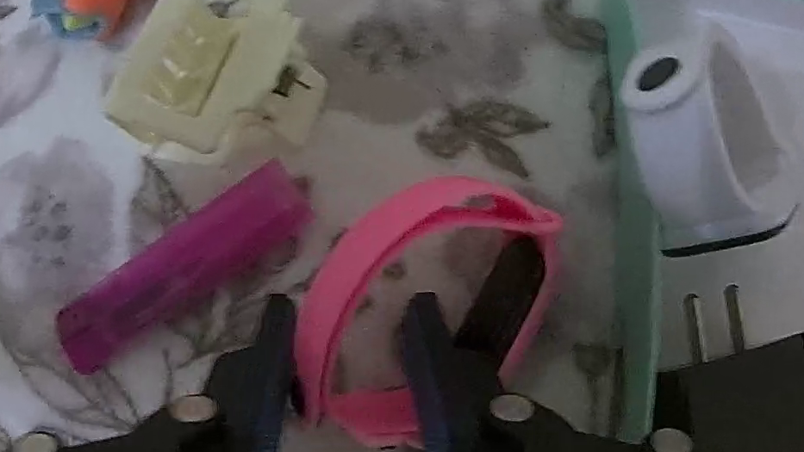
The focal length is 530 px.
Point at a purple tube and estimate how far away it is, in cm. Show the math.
Pixel: (184, 279)
Opposite edges: (159, 239), (201, 300)
Size in pixels = √((201 - 159)² + (300 - 239)²) = 74 px
Real size ≈ 1.9 cm
Distance from the camera = focal length × real size / size in pixels = 530 × 1.9 / 74 = 13.6 cm
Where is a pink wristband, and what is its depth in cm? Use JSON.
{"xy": [343, 277], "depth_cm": 10.4}
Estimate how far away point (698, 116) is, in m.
0.078
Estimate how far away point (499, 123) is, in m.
0.140
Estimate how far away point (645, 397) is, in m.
0.084
